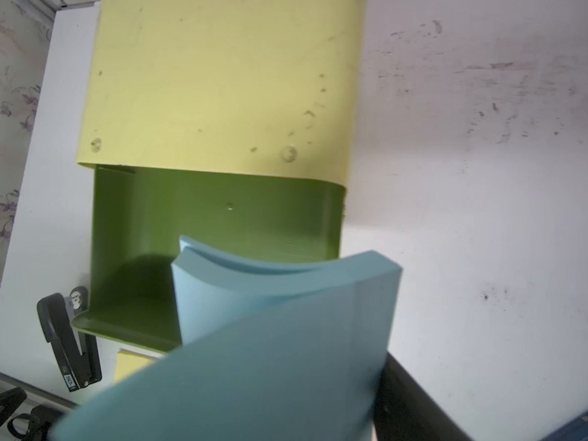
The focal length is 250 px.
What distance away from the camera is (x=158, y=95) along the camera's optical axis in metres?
0.152

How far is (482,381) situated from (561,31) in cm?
40.6

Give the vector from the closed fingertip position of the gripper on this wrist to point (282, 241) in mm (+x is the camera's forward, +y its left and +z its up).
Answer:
(100, 4, 34)

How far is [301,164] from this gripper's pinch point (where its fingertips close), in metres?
0.087

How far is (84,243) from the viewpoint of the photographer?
415 millimetres

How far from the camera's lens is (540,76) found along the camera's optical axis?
1.070 feet

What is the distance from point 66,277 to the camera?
0.415 metres

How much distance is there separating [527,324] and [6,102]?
94.8cm

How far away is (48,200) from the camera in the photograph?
44.0cm

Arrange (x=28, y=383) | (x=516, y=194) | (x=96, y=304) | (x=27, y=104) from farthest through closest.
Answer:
(x=27, y=104)
(x=28, y=383)
(x=516, y=194)
(x=96, y=304)

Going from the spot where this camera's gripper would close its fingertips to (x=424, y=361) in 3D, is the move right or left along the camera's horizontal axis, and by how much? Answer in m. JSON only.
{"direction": "right", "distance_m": 0.164}

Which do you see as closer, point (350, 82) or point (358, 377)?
point (358, 377)

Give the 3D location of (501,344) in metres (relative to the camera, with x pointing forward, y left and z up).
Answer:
(0.305, -0.237, -0.134)

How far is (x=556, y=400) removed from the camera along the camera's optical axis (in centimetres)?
29.2

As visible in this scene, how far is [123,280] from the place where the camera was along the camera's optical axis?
8.34 inches

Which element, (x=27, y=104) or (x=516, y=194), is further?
(x=27, y=104)

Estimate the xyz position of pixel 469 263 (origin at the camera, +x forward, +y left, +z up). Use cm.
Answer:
(31.8, -21.2, -4.9)

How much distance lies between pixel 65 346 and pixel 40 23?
0.648 meters

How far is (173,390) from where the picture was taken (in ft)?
0.203

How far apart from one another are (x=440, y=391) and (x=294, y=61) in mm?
366

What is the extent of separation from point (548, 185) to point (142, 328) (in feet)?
1.474

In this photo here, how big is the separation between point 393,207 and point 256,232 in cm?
21.3

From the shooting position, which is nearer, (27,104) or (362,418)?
(362,418)

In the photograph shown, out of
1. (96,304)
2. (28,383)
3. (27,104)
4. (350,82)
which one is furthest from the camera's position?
(27,104)

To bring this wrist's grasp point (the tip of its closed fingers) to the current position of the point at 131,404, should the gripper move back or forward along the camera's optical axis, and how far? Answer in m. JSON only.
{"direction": "back", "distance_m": 0.034}

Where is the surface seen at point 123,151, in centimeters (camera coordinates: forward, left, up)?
(15.5, 11.3, 4.2)

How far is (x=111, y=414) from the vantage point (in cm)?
5.8
